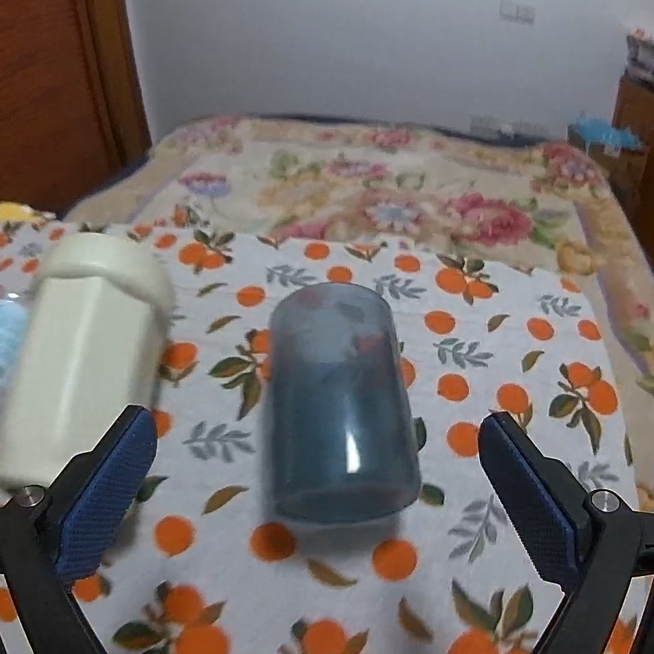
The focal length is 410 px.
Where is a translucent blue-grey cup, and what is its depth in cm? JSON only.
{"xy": [341, 429], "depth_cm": 14.9}
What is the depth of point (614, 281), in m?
0.673
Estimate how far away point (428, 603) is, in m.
0.142
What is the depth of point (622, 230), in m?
0.772
